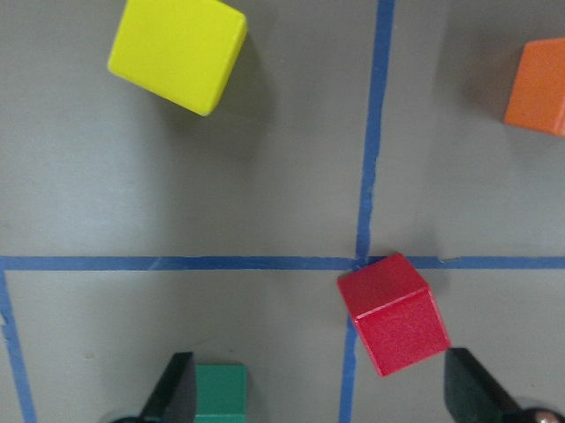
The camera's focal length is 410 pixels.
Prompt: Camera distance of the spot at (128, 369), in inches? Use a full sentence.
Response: From the lens, the spot at (128, 369) is about 11.7 inches away.

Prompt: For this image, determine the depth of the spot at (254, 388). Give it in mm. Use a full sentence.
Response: The spot at (254, 388) sits 311 millimetres from the camera.

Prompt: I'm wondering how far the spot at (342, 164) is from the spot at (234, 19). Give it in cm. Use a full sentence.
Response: The segment joining the spot at (234, 19) and the spot at (342, 164) has a length of 11.2 centimetres.

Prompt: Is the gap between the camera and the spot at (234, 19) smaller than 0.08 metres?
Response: No

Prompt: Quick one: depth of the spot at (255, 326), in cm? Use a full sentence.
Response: The distance between the lens and the spot at (255, 326) is 29.3 centimetres.

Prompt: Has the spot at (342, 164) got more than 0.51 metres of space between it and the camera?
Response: No

